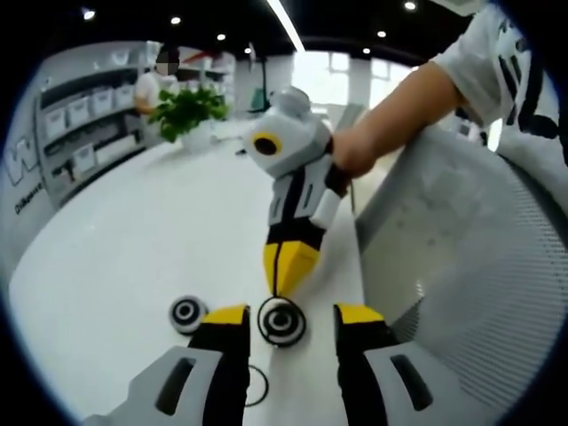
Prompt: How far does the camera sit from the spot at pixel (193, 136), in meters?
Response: 0.667 meters.

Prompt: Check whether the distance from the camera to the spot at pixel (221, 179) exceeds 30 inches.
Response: No.

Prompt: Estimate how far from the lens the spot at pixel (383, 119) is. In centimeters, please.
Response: 19.1 centimeters.

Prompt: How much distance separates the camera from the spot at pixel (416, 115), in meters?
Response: 0.174 meters.

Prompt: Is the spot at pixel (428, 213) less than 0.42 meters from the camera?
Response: Yes.

